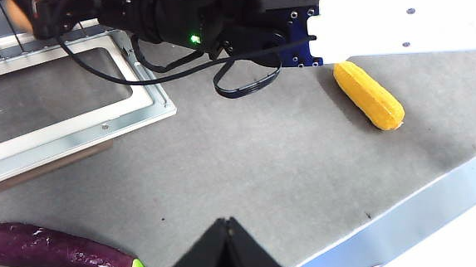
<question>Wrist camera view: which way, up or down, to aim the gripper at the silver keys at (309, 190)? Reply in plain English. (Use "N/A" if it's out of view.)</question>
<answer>N/A</answer>
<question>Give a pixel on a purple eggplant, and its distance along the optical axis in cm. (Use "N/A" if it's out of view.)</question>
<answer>(53, 250), 37.0cm</answer>
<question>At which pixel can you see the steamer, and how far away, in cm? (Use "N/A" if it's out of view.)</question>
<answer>N/A</answer>
